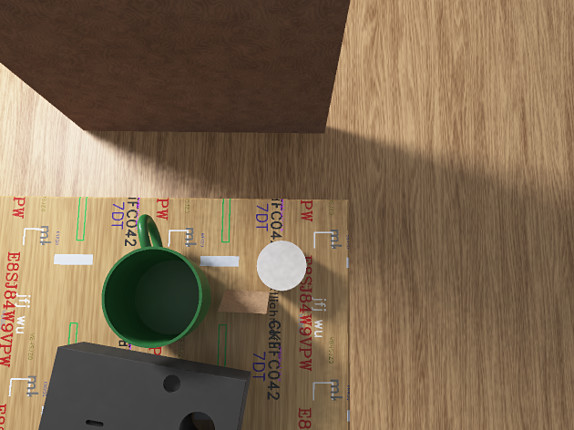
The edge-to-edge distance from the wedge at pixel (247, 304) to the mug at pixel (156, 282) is 1 centimeter.
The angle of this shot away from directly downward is 9°.
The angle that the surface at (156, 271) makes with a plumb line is 89°.
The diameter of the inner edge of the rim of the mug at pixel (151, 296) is 9 centimeters.
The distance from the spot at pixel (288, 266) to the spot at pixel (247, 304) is 6 centimeters.
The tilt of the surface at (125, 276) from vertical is 2°.
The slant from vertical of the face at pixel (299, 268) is 90°.
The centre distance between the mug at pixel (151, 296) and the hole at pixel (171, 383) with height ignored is 8 centimeters.
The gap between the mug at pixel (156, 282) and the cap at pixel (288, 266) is 5 centimeters.
